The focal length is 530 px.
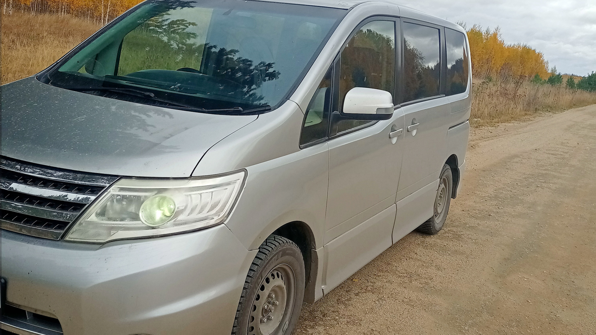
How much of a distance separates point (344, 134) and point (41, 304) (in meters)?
1.84

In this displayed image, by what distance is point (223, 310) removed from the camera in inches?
88.5

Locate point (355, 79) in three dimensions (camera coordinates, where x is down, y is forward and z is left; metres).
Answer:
(-0.55, 3.30, -0.36)

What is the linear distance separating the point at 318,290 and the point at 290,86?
122cm

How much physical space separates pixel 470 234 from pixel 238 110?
3801 mm

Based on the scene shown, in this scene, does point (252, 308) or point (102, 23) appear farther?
point (102, 23)

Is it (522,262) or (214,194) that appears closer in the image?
(214,194)

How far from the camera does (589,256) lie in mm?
5234

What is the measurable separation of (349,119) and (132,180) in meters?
1.47

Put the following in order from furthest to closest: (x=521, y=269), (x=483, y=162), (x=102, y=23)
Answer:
1. (x=102, y=23)
2. (x=483, y=162)
3. (x=521, y=269)

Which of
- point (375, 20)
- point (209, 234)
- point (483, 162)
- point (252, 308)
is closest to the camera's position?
point (209, 234)

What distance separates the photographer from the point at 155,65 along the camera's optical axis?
3.21m

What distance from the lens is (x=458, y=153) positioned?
17.7 feet

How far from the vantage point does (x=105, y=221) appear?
201cm

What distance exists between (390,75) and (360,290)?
1.63 meters

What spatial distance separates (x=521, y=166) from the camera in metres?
9.22

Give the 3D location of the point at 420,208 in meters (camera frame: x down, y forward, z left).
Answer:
(0.36, 4.61, -1.08)

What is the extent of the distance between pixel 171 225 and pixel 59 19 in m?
16.4

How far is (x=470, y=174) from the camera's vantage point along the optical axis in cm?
837

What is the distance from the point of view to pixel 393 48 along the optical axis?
12.5 feet

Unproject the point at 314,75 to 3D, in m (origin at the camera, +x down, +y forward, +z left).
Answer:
(-0.50, 2.85, -0.09)

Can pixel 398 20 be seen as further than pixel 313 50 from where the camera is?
Yes

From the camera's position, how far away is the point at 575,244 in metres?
5.53
